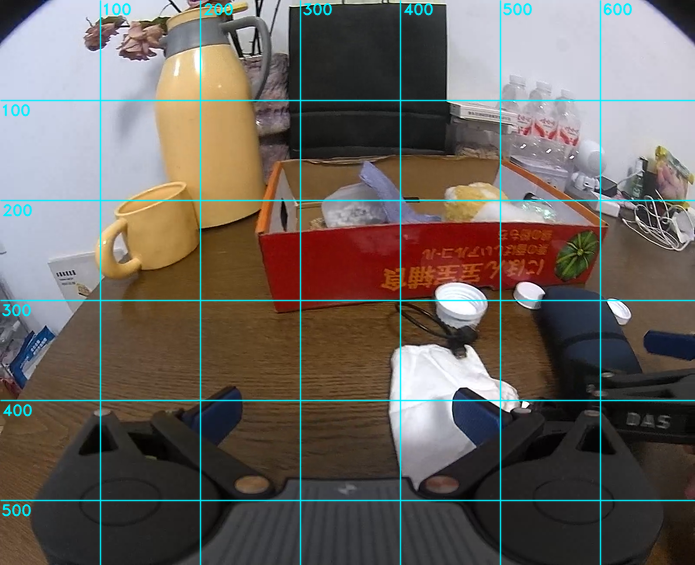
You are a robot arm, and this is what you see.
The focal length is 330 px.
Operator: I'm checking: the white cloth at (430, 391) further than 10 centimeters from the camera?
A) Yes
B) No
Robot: A) Yes
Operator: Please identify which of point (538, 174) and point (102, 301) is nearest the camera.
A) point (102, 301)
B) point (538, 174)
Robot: A) point (102, 301)
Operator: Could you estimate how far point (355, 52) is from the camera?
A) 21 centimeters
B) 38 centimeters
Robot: B) 38 centimeters
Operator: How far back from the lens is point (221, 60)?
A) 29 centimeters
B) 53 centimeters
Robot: A) 29 centimeters
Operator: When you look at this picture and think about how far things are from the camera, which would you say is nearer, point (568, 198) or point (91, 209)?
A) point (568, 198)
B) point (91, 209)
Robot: A) point (568, 198)
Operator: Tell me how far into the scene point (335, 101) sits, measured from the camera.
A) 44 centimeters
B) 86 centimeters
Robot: A) 44 centimeters
